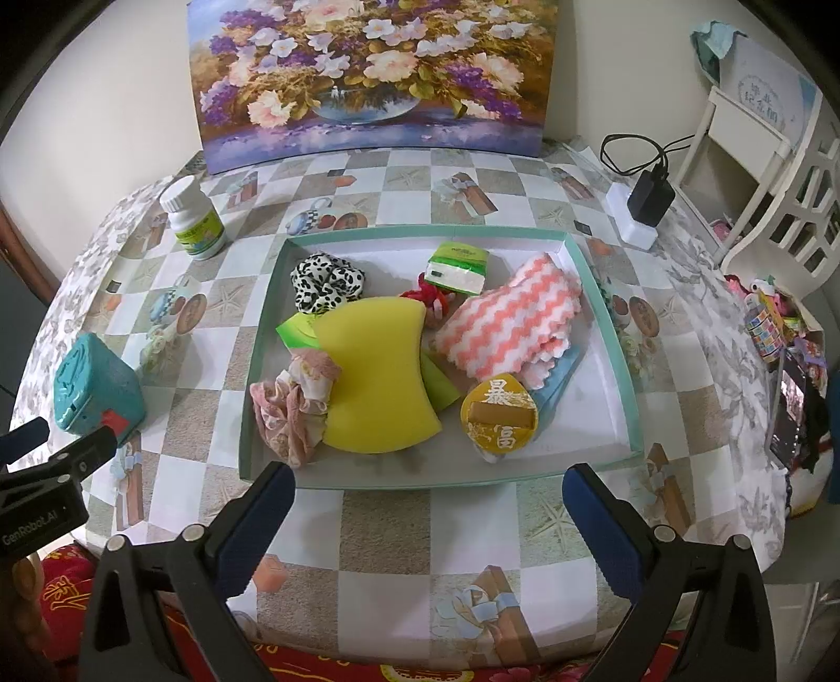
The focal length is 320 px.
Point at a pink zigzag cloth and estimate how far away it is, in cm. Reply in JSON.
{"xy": [514, 325], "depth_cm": 21.4}
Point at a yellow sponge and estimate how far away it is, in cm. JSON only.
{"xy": [380, 411], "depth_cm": 19.3}
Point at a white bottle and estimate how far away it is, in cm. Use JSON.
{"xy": [197, 226], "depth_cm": 27.1}
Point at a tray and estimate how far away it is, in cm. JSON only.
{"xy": [593, 427], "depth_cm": 23.2}
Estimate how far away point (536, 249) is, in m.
0.312
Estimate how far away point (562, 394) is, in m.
0.243
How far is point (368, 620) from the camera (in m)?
0.165
